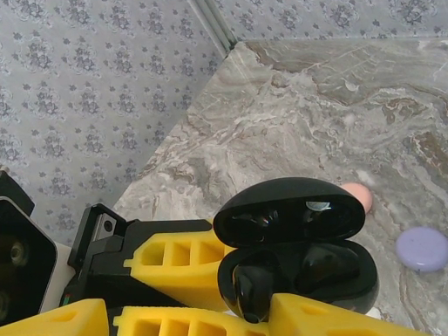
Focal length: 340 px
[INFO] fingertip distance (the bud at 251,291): 2.2 cm
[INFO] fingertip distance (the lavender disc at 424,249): 36.4 cm
